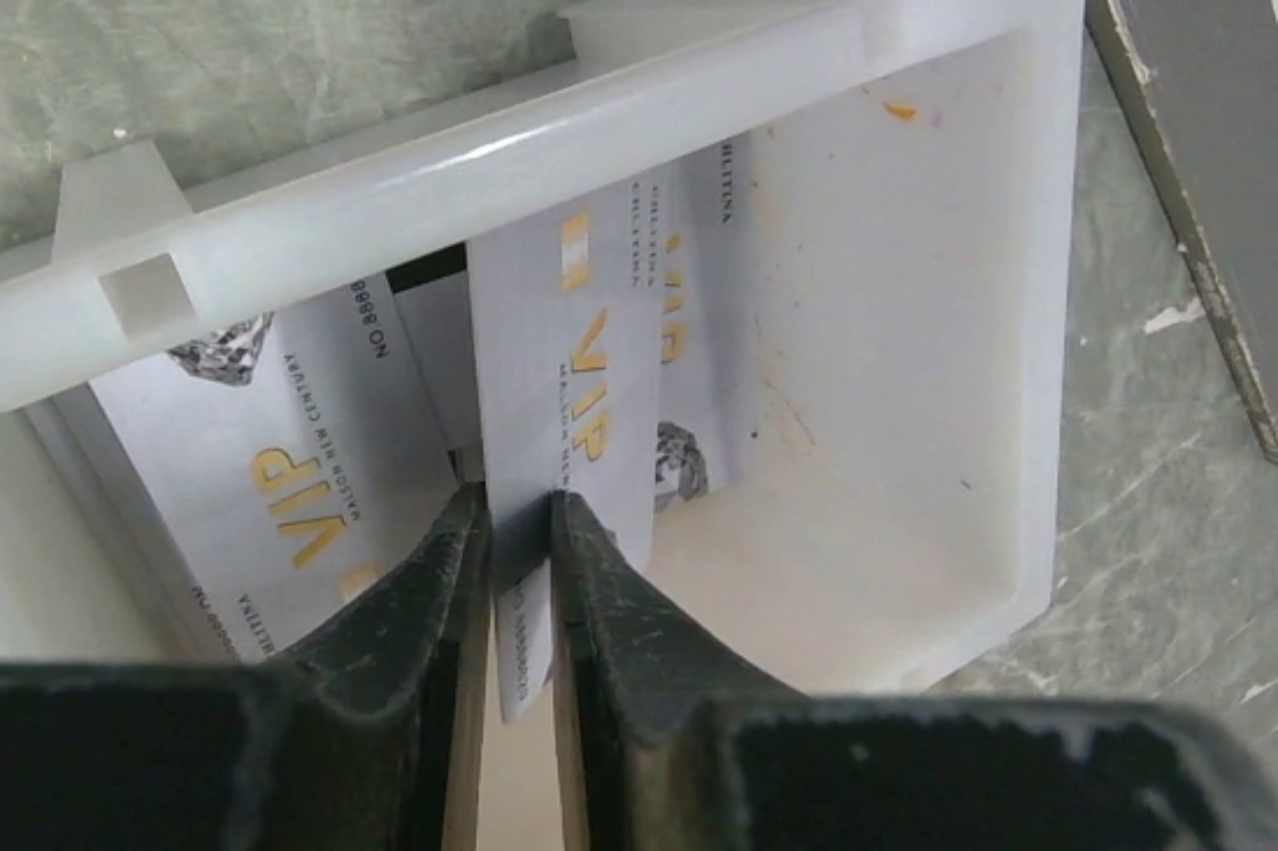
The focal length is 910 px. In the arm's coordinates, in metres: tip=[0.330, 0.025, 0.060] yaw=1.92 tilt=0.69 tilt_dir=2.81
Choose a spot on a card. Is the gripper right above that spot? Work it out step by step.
Card: at (568, 280)
Going straight down, the gripper lands at: (535, 512)
Offset right in the picture ~ 0.007 m
Offset up in the picture ~ 0.038 m
Picture right, in the arm's axes = (cos(yaw), sin(yaw)) = (cos(1.92), sin(1.92)) = (-0.342, 0.940)
Picture up, in the arm's axes = (-sin(yaw), cos(yaw)) = (-0.940, -0.342)
Move = offset right * picture right + offset up * picture up = 0.007 * (-0.342, 0.940) + 0.038 * (-0.940, -0.342) = (-0.038, -0.006) m
New position = tip + move = (0.330, 0.025) + (-0.038, -0.006) = (0.292, 0.019) m
Length of the move = sqrt((-0.038)**2 + (-0.006)**2) = 0.038 m
Lined up (within 0.02 m)? 0.038 >= 0.02, so no
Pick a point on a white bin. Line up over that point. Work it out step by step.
White bin: at (884, 547)
Going straight down, the gripper lands at: (535, 512)
Offset right in the picture ~ 0.067 m
Offset up in the picture ~ -0.017 m
Picture right, in the arm's axes = (cos(yaw), sin(yaw)) = (cos(1.92), sin(1.92)) = (-0.342, 0.940)
Picture up, in the arm's axes = (-sin(yaw), cos(yaw)) = (-0.940, -0.342)
Move = offset right * picture right + offset up * picture up = 0.067 * (-0.342, 0.940) + (-0.017) * (-0.940, -0.342) = (-0.007, 0.069) m
New position = tip + move = (0.330, 0.025) + (-0.007, 0.069) = (0.323, 0.094) m
Length of the move = sqrt((-0.007)**2 + 0.069**2) = 0.069 m
Lined up to begin with (within 0.02 m)? 0.069 >= 0.02, so no
